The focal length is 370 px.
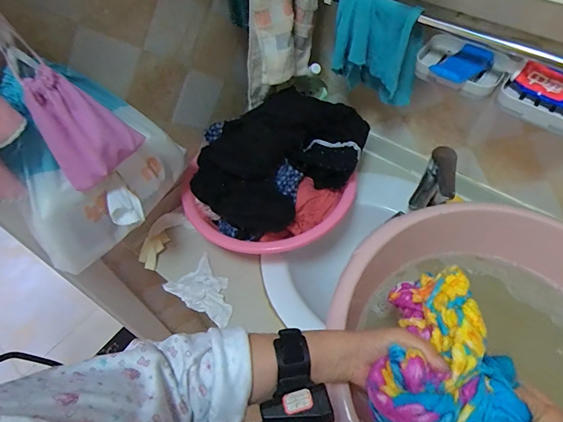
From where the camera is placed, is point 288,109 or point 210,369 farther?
point 288,109

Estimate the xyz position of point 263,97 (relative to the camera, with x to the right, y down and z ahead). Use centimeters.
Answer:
(-3.6, -21.9, 72.3)

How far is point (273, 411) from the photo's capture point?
0.371 meters

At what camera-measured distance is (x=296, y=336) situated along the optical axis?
0.405 metres

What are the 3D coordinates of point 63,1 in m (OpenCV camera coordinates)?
(-0.243, -0.234, 0.417)

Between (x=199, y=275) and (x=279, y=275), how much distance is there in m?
0.157

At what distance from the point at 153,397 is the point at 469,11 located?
73.3cm

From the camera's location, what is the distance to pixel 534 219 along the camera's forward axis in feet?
1.950

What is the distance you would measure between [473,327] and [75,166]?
494 mm

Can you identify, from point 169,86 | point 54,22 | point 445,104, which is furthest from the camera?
point 445,104

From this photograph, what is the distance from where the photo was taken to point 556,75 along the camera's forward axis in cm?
51.6

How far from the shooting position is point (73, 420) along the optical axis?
9.88 inches

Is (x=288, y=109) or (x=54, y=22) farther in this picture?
(x=288, y=109)

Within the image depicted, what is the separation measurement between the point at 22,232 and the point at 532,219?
750mm

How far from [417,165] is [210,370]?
69.5 cm

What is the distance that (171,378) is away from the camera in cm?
35.4

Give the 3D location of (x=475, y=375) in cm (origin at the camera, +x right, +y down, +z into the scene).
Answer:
(20.7, 17.5, 39.9)

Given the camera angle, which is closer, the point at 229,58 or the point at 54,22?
the point at 54,22

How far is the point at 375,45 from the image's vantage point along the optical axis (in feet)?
2.029

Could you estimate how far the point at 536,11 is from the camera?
594mm

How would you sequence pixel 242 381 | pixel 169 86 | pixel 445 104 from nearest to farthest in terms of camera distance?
1. pixel 242 381
2. pixel 169 86
3. pixel 445 104

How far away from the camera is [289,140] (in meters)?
0.666

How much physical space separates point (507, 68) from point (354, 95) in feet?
1.009
